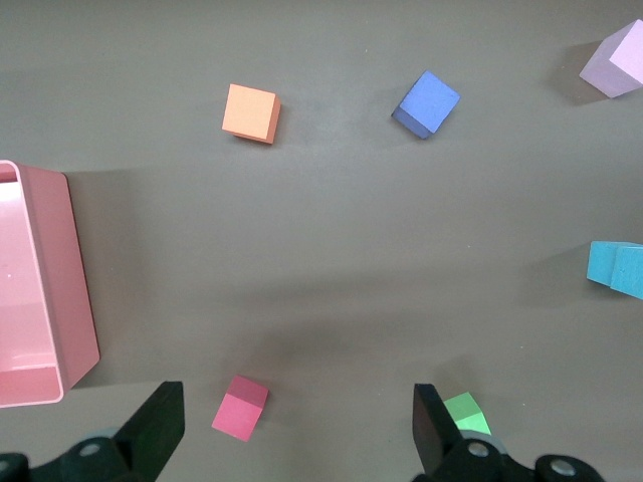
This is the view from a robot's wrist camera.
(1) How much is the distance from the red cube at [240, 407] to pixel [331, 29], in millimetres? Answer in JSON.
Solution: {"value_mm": 559}
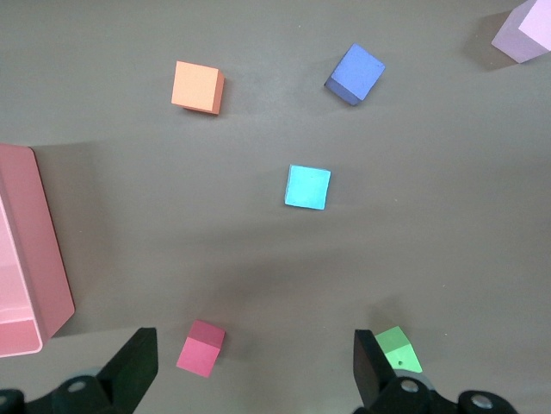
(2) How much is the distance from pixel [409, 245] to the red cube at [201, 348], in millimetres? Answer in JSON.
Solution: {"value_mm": 400}
